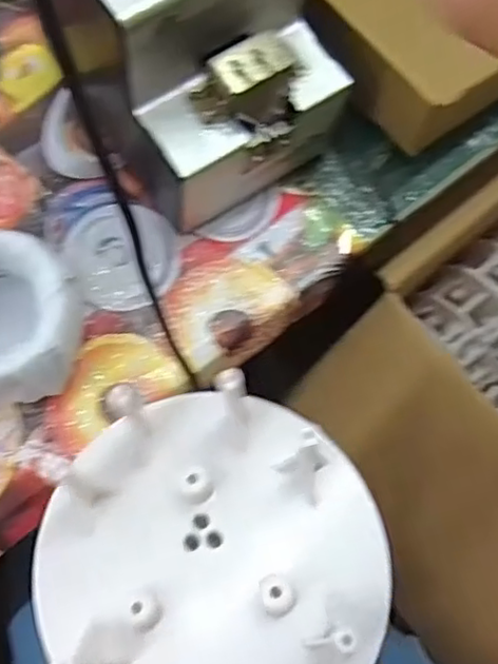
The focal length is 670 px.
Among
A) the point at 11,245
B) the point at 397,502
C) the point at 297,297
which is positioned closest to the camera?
the point at 11,245

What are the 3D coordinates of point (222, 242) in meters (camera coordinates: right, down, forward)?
(-0.019, -0.061, 0.454)

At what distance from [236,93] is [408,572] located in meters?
0.411

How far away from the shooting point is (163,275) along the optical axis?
0.440m

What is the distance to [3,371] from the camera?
355 millimetres

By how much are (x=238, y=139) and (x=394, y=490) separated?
0.334 m

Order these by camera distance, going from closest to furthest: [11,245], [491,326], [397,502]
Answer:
[11,245]
[397,502]
[491,326]

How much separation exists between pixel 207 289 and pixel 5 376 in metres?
0.144

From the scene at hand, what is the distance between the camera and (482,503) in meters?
0.530

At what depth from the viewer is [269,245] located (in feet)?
1.492

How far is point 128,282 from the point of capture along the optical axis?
0.440 metres

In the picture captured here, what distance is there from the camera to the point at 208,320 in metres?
0.432

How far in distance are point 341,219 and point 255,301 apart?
0.274 ft

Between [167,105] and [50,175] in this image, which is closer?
[167,105]

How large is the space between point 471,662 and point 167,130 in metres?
0.458

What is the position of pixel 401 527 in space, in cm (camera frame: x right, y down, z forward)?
(12.4, 16.2, 57.7)

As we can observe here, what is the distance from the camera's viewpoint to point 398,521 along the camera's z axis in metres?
0.579

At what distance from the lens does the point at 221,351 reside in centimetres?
42.6

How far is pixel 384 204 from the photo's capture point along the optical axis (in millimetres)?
472

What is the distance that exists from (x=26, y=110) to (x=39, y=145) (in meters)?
0.032

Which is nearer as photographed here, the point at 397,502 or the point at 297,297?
the point at 297,297

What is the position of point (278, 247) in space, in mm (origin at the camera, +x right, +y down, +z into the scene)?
(18, -57, 454)

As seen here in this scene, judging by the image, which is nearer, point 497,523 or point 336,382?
point 497,523
